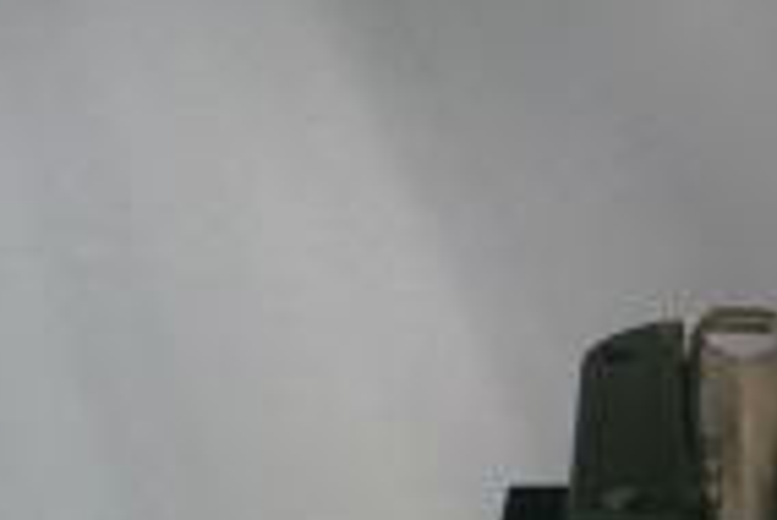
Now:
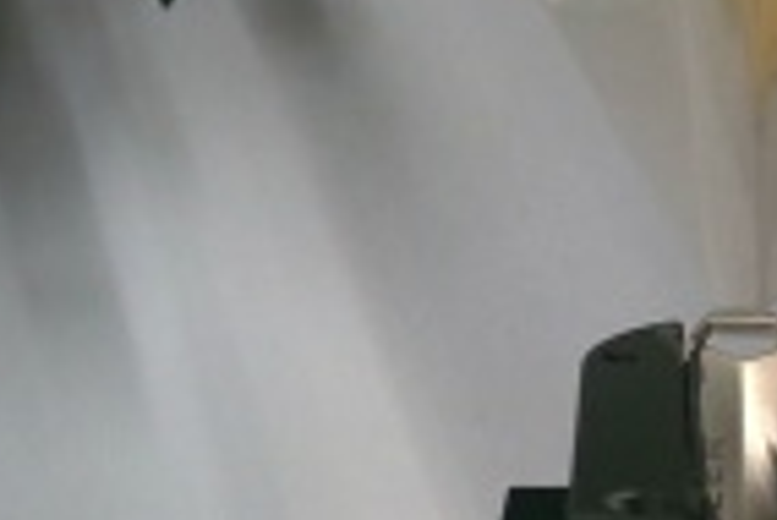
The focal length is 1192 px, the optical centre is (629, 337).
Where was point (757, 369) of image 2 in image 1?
moved
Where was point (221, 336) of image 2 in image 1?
[122, 210]
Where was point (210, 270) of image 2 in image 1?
[103, 94]
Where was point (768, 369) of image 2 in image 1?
moved
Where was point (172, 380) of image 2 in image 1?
[24, 297]
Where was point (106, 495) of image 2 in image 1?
out of view
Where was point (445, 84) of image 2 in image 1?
out of view
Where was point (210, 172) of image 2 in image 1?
out of view
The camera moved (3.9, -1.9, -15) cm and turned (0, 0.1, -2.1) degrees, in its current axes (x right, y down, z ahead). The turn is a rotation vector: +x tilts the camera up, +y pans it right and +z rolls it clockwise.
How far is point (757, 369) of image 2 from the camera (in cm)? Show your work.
Match in image 1: it moved, so can't triangulate
Depth by eye ≈ 9.8 cm
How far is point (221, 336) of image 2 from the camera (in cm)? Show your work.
Match in image 1: (122, 210)
Lens distortion: small
Without the rotation = (122, 210) rotated by (0, -0.1, 2.1) degrees = (125, 191)
Parallax in y = 191 - 336 = -145 px
Pixels from centre = 191 - 337 = -146 px
Depth = (focal length * move down - pixels from centre * move ahead) / parallax = (1192 * (-1.9) - (-146) * (-15)) / (-145) = (-2264.8 - 2190) / (-145) = -4454.8 / (-145) = 30.7 cm
